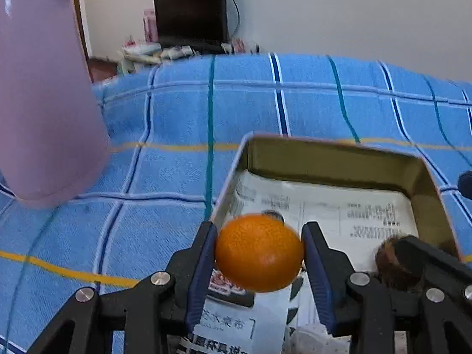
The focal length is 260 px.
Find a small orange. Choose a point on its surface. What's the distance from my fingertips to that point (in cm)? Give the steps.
Where the fingertips would meet: pixel (257, 229), depth ≈ 13.1 cm
Small orange: pixel (258, 251), depth ≈ 9.9 cm
Ahead = object depth - fingertip depth = 9.9 - 13.1 = -3.2 cm
Right of the fingertips ≈ 0.0 cm
Down from the fingertips ≈ 0.1 cm
Distance = √(ahead² + right² + down²) = √((-3.2)² + 0.0² + 0.1²) = 3.2 cm
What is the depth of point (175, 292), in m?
0.072
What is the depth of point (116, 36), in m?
2.611
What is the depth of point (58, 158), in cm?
18.5
